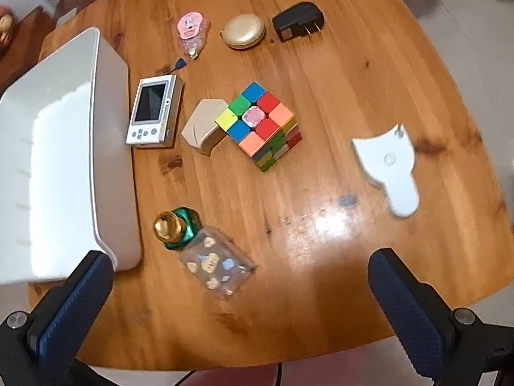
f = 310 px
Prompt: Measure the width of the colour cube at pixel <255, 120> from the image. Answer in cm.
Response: 7.5 cm

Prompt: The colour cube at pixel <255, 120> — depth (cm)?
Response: 27.9 cm

